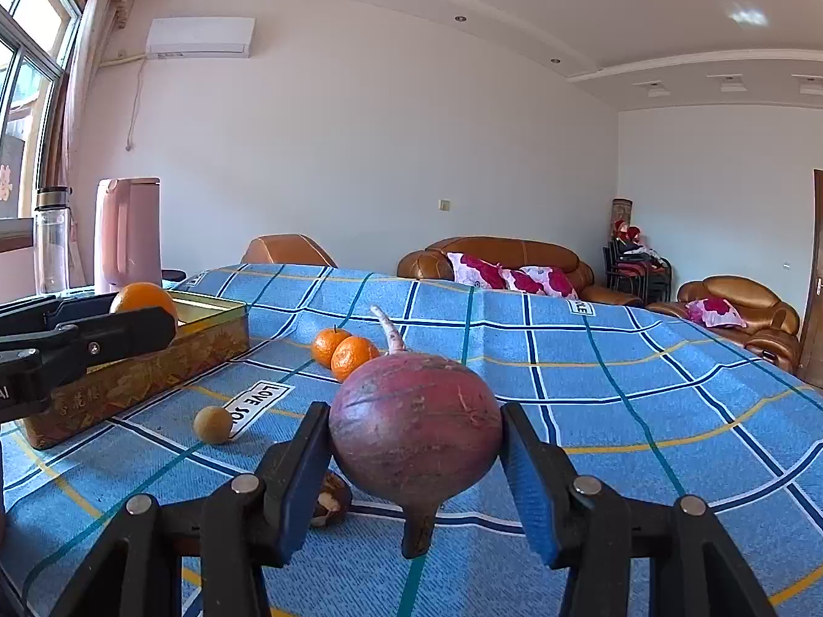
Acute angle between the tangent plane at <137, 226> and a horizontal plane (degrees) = 88
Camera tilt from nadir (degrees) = 77
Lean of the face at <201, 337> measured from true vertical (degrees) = 1
